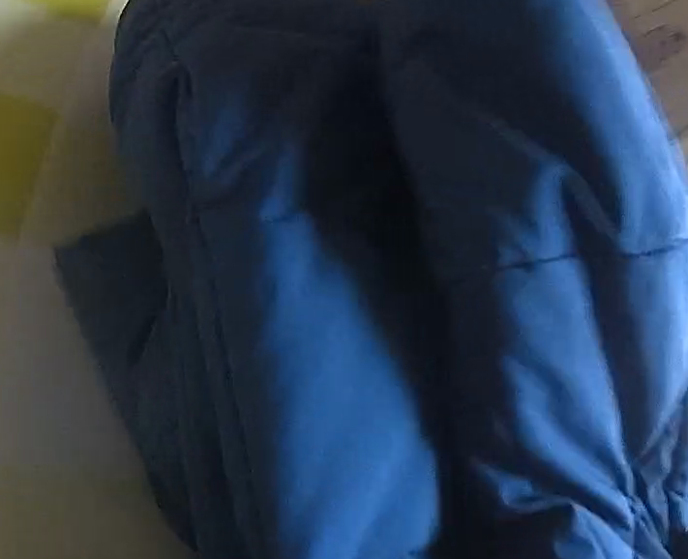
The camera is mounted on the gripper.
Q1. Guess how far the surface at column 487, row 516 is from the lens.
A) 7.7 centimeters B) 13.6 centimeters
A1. A) 7.7 centimeters

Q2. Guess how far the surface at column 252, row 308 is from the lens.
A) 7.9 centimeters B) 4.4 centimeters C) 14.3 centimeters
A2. A) 7.9 centimeters

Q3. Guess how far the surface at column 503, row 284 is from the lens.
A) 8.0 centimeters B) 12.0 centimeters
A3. A) 8.0 centimeters

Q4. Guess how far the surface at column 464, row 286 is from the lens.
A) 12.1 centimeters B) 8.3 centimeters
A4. B) 8.3 centimeters

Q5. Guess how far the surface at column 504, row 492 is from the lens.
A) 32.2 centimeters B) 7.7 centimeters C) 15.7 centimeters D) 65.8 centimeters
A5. B) 7.7 centimeters

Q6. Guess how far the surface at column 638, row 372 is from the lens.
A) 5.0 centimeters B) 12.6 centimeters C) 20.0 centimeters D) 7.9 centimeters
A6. D) 7.9 centimeters

